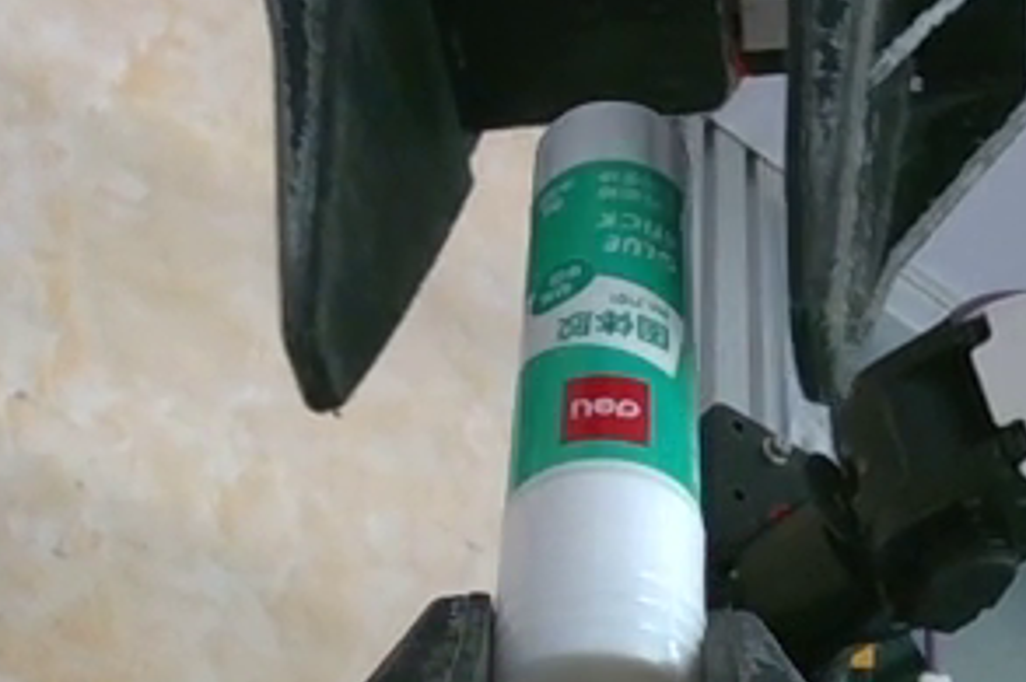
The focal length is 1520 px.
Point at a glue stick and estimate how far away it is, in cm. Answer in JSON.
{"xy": [604, 480], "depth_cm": 14.2}
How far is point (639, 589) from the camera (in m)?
0.134
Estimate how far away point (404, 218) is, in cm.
19.3
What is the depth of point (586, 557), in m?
0.136
